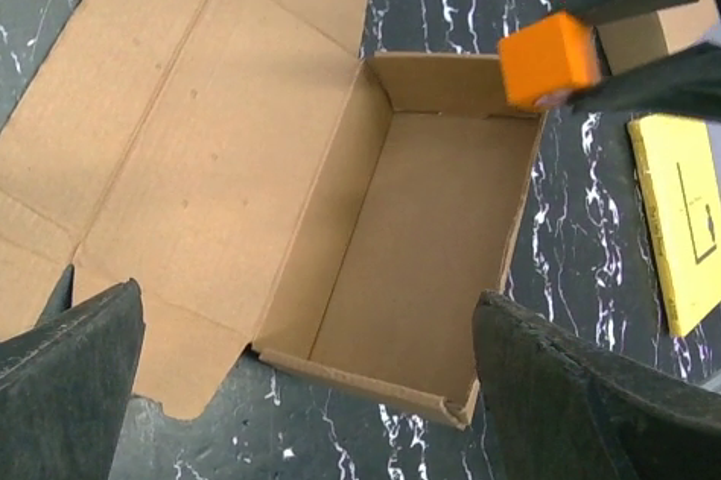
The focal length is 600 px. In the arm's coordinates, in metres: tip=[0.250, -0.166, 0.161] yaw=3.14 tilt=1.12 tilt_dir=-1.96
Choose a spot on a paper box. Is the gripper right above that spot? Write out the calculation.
Paper box: pixel (263, 161)
Spot straight below the gripper: (104, 298)
Error right in the picture: about 0.080 m
Error up in the picture: about 0.072 m
Picture right, in the arm's axes = (cos(yaw), sin(yaw)) = (cos(3.14), sin(3.14)) = (-1.000, 0.002)
Picture up, in the arm's axes = (-sin(yaw), cos(yaw)) = (-0.002, -1.000)
Move = error right * picture right + error up * picture up = 0.080 * (-1.000, 0.002) + 0.072 * (-0.002, -1.000) = (-0.080, -0.072) m
Goal = tip + move = (0.250, -0.166) + (-0.080, -0.072) = (0.170, -0.238) m
Length of the move = sqrt((-0.080)^2 + (-0.072)^2) = 0.108 m
Lined up (within 0.02 m)? 0.108 >= 0.02, so no
